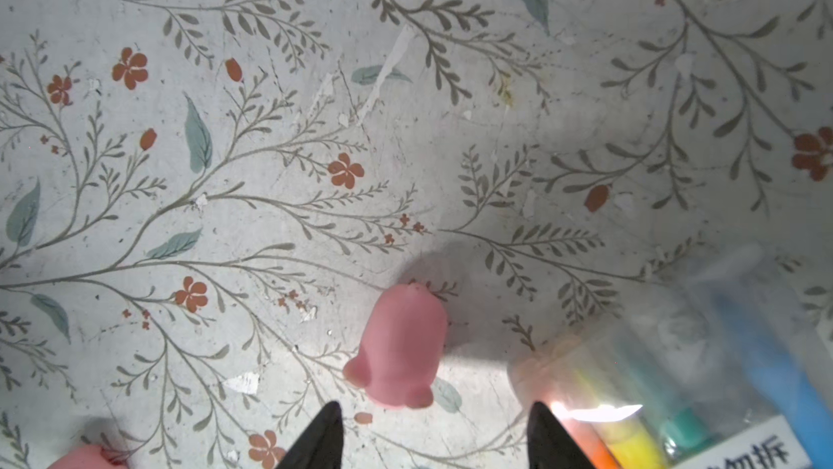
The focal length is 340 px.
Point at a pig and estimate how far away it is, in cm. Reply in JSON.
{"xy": [396, 346], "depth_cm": 11.8}
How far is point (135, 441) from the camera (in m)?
0.160
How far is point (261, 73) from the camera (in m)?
0.142
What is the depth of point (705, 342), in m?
0.124
